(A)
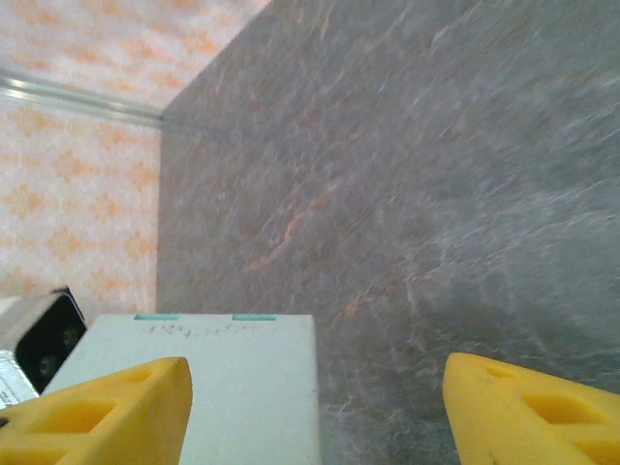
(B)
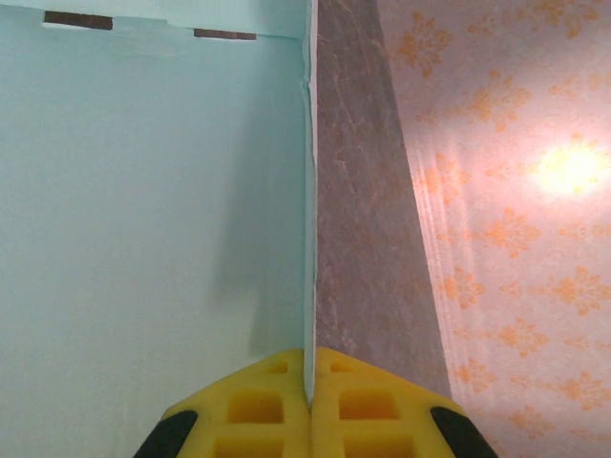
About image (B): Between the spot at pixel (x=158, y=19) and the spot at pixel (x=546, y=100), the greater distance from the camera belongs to the spot at pixel (x=546, y=100).
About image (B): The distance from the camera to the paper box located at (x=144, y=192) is 13.0 centimeters.
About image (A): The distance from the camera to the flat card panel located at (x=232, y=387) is 13.9 centimeters.
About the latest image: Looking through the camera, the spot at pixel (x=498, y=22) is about 33.5 centimeters away.
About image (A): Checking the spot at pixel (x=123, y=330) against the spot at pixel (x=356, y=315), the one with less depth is the spot at pixel (x=123, y=330).
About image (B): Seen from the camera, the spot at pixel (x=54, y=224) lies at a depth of 11.8 centimeters.
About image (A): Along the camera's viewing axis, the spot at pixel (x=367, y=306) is 29.6 centimeters out.
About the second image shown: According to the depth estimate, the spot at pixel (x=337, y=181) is 29.0 centimeters from the camera.
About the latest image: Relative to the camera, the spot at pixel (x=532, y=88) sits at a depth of 34.4 centimeters.
